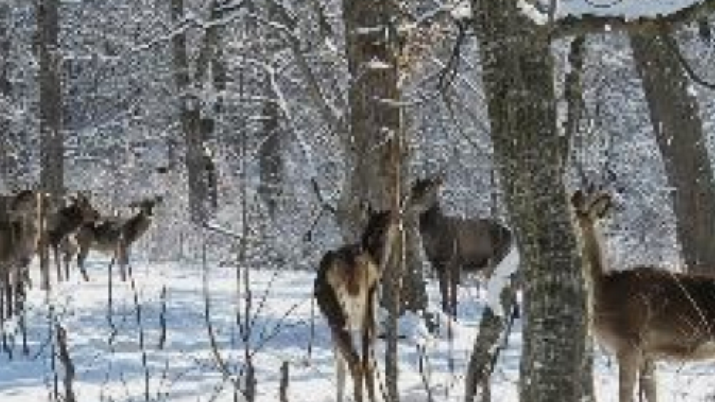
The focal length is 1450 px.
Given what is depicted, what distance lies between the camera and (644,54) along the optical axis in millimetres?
15334

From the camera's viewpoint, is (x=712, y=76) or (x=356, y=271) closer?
(x=356, y=271)

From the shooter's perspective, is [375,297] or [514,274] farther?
[375,297]

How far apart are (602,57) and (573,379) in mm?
14886

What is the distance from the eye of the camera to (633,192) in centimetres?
3416

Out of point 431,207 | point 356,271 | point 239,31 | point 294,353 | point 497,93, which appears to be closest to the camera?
point 497,93

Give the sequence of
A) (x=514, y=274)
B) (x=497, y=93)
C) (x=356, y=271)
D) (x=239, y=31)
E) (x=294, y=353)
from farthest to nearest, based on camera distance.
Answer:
(x=239, y=31) > (x=294, y=353) > (x=356, y=271) > (x=514, y=274) > (x=497, y=93)

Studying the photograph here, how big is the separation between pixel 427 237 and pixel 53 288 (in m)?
5.12

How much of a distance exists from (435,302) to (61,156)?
33.2 ft

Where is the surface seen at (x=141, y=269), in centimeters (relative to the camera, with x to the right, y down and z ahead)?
(-290, 93, 1943)

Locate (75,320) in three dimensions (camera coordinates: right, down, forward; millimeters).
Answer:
(-2565, 1089, 13077)

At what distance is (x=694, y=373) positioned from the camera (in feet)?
39.9

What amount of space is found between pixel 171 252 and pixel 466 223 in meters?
6.77

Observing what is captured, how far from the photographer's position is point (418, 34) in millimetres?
8484

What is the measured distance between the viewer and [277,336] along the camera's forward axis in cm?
1288

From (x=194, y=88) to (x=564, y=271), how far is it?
896 inches

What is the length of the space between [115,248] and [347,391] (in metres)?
10.2

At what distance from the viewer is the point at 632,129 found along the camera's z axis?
34.8 meters

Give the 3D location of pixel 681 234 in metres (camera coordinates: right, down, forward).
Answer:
(3.45, 0.36, 15.68)

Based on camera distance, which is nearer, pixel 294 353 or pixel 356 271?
pixel 356 271

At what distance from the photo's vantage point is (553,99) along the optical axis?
6423mm

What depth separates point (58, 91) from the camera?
83.2 feet

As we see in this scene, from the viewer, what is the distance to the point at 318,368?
11.4 metres
